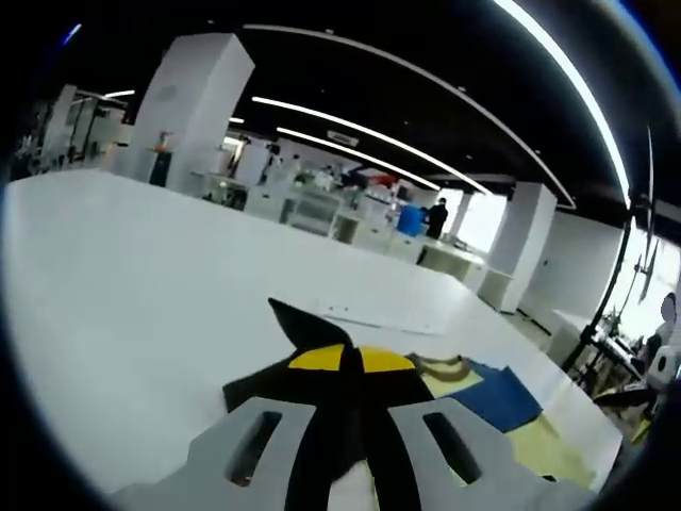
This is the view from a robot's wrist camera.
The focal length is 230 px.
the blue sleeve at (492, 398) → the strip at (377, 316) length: 0.29 m
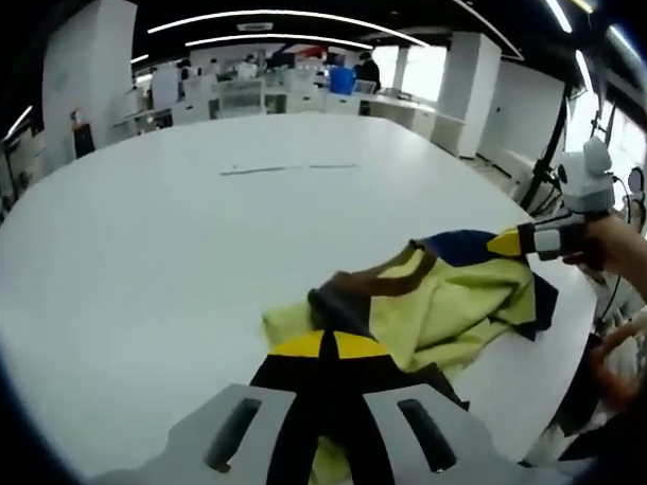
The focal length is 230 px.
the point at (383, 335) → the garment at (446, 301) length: 0.08 m
